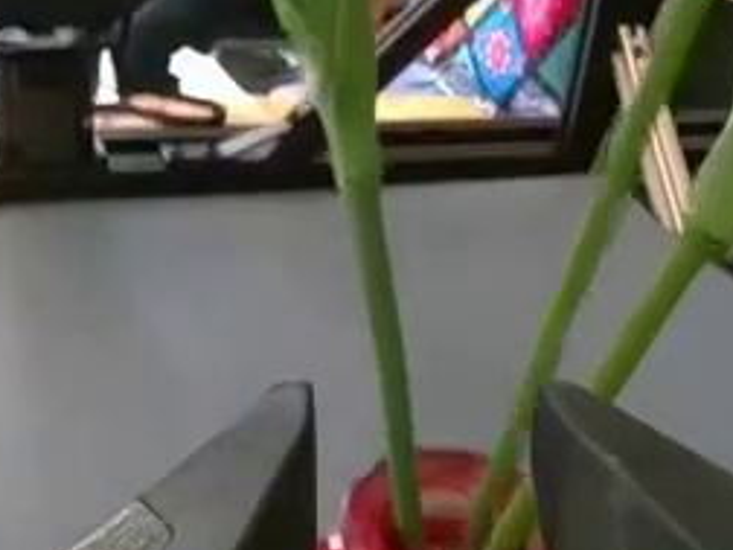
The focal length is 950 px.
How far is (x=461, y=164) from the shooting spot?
24.84 inches

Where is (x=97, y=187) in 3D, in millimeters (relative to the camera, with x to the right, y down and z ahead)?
(-155, -50, 536)

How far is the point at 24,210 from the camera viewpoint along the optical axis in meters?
0.512

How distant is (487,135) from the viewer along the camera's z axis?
674 mm

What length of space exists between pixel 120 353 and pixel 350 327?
10.7 cm

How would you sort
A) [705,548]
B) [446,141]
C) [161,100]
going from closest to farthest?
[705,548]
[161,100]
[446,141]

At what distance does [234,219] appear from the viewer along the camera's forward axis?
1.754 feet

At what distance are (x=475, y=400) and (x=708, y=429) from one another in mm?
100

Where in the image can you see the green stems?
(382,286)

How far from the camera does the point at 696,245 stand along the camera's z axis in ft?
0.361

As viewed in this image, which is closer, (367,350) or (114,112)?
(367,350)

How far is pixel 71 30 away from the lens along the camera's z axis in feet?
1.641

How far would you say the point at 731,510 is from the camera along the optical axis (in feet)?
0.241

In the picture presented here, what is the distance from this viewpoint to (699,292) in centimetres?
52.4

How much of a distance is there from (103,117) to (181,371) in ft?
0.770

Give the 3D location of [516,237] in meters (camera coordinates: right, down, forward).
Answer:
(0.088, -0.023, 0.561)

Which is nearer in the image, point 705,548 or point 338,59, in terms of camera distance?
point 705,548

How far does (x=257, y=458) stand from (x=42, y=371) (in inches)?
12.82
